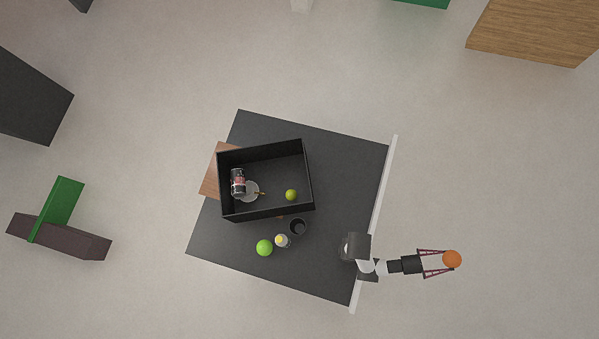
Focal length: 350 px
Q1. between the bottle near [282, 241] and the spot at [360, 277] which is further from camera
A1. the bottle near [282, 241]

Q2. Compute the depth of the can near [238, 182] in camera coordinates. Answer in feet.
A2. ~5.2 ft

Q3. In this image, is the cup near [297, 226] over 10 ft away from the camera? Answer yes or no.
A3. no

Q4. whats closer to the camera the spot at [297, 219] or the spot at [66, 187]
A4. the spot at [297, 219]

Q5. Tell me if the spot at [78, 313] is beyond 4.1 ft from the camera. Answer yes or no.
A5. yes

